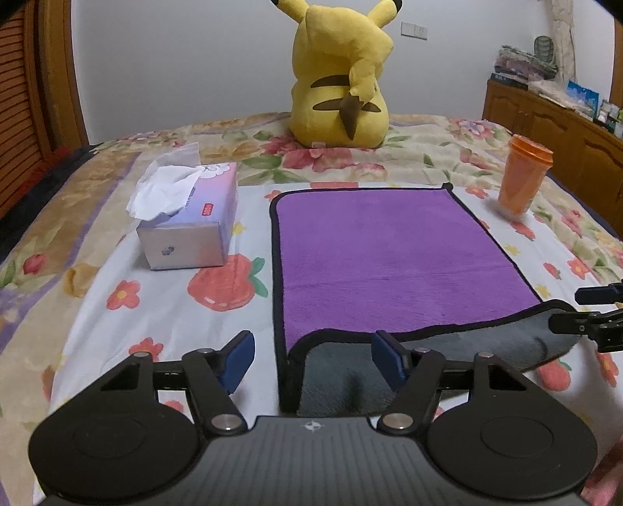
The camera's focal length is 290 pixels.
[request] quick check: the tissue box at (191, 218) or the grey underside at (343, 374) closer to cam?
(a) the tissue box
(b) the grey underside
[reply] b
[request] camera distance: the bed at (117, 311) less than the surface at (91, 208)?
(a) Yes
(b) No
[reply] a
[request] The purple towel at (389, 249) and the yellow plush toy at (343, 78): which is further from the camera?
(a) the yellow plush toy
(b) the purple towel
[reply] a
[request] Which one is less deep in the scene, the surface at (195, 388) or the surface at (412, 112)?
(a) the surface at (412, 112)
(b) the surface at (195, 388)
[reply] b
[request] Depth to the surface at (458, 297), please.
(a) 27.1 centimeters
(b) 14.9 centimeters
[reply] a
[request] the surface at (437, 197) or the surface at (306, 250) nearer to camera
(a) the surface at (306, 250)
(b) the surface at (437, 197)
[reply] a
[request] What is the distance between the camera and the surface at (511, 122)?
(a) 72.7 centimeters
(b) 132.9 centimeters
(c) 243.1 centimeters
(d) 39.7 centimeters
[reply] b
